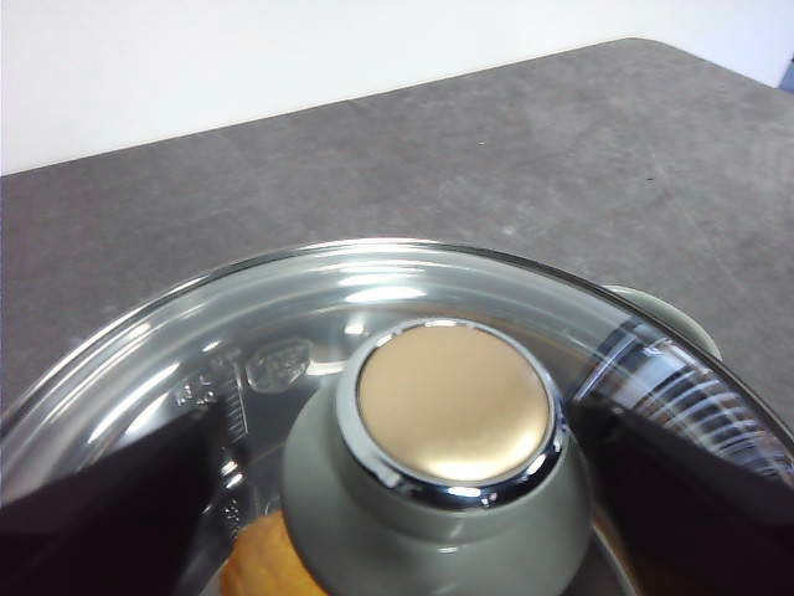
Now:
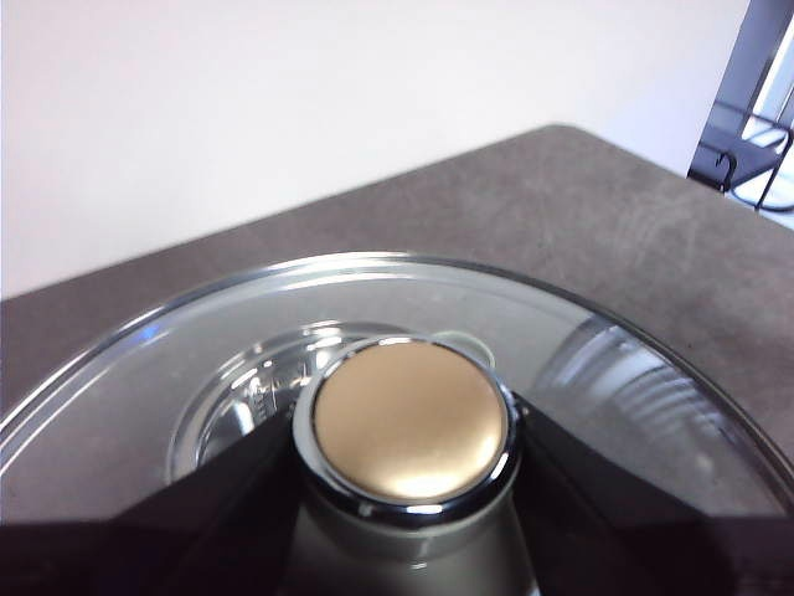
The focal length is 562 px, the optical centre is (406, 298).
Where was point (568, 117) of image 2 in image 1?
[646, 28]
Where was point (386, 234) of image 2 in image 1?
[425, 153]
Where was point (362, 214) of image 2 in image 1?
[389, 126]
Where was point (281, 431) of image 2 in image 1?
on the gripper
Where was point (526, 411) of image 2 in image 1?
on the gripper
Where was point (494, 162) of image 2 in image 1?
[564, 73]
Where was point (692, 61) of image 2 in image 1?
out of view
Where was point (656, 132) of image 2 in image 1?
[734, 70]
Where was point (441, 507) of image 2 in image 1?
moved
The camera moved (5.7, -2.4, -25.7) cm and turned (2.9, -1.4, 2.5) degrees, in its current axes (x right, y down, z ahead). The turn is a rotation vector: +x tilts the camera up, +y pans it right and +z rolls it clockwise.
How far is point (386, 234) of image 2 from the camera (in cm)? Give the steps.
Same point in image 1: (425, 153)
Lens distortion: small
Without the rotation = (425, 153) rotated by (-2.9, 1.4, -2.5) degrees = (433, 182)
Disparity in y = 182 - 234 = -52 px
Pixels from centre = 182 - 298 = -116 px
Depth = (focal length × move down - pixels from centre × move ahead) / disparity = (562 × (-2.4) - (-116) × (-25.7)) / (-52) = (-1348.8 - 2981.2) / (-52) = -4330 / (-52) = 83.3 cm
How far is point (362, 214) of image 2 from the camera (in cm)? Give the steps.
Same point in image 1: (389, 126)
Lens distortion: small
Without the rotation = (389, 126) rotated by (-2.9, 1.4, -2.5) degrees = (396, 157)
Disparity in y = 157 - 214 = -57 px
Pixels from centre = 157 - 298 = -141 px
Depth = (focal length × move down - pixels from centre × move ahead) / disparity = (562 × (-2.4) - (-141) × (-25.7)) / (-57) = (-1348.8 - 3623.7) / (-57) = -4972.5 / (-57) = 87.2 cm
